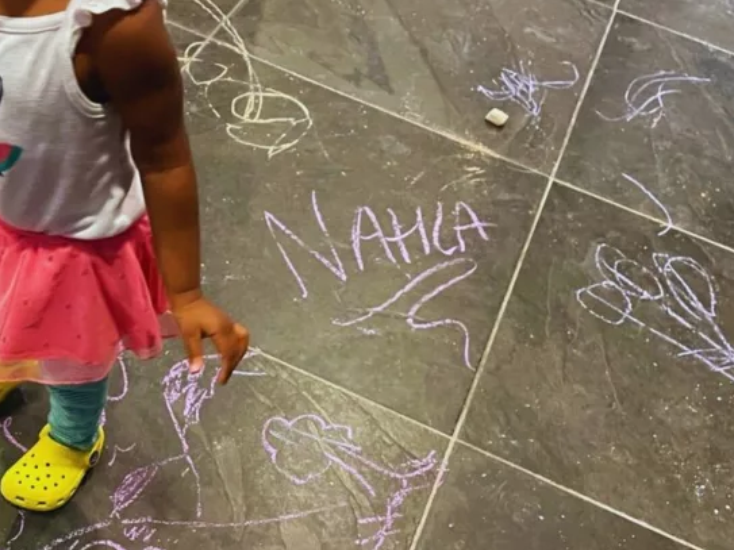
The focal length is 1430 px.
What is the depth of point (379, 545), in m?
1.77
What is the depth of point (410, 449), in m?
1.87
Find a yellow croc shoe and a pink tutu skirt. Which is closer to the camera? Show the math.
Yellow croc shoe: pixel (49, 473), depth ≈ 173.7 cm
Pink tutu skirt: pixel (30, 287), depth ≈ 147.2 cm
Compare the depths: 147.2 < 173.7
Closer to the camera: pink tutu skirt
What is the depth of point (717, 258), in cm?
217.7
